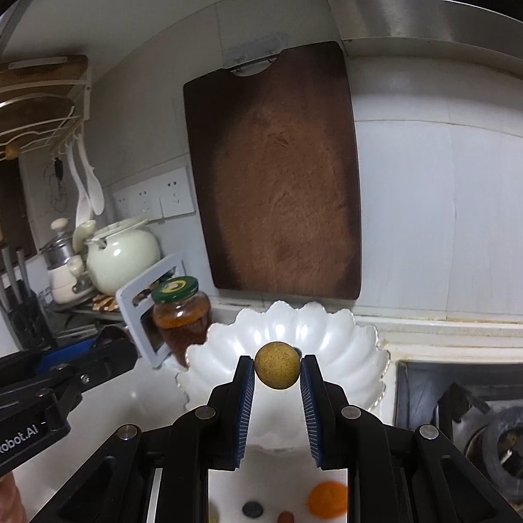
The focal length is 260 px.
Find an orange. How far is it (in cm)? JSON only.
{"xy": [327, 499], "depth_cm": 18.8}
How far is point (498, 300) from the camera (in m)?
0.33
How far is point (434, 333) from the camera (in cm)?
38.9
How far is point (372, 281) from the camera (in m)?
0.41
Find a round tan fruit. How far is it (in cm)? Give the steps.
Location: (276, 364)
Endpoints: (275, 389), (279, 341)
Span in the image = √((279 - 275)² + (389 - 341)²) = 48 px
True span ≈ 2.3 cm
Distance from the camera = focal length · true span / span in the image = 260 · 2.3 / 48 = 12.5 cm
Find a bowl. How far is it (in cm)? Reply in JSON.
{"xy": [340, 340], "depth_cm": 41.1}
